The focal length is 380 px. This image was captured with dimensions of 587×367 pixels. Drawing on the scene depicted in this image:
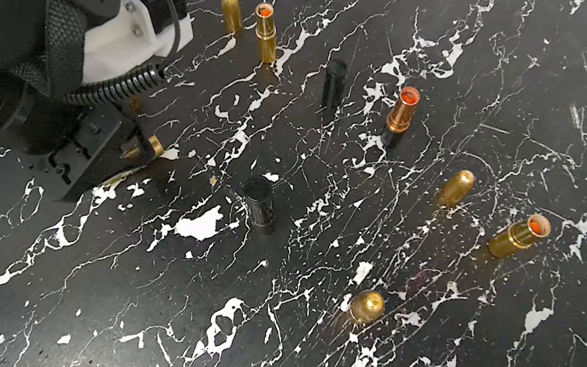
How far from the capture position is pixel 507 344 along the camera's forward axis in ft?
0.976

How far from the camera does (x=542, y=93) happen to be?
38.3 centimetres

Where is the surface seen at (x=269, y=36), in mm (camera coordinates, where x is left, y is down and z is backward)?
(23, -131, -363)

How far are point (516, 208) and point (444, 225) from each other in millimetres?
69

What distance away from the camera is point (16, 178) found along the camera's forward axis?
34.8 cm

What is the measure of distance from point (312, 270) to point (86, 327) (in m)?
0.185

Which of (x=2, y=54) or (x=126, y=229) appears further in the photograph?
(x=126, y=229)

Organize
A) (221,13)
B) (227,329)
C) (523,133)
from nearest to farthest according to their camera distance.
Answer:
(227,329)
(523,133)
(221,13)

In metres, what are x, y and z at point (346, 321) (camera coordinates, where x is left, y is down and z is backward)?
(-0.042, 0.104, -0.304)

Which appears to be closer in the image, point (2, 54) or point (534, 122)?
point (2, 54)

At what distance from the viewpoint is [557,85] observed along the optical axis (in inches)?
15.22

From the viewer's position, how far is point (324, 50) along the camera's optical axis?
0.401 m

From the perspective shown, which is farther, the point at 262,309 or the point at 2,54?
the point at 262,309

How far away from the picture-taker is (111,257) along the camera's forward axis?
0.321 m

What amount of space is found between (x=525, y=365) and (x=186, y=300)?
0.894 feet

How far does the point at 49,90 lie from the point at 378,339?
0.267 meters

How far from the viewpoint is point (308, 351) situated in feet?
0.969

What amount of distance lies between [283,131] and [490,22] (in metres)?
0.263

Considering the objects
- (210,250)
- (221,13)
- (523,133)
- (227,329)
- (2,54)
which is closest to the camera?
(2,54)

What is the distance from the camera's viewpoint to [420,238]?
12.94 inches

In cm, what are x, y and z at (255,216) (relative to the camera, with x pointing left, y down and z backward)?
(2.9, 2.3, -28.7)

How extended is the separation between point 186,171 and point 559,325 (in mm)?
339

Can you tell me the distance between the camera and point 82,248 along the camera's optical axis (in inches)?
12.78
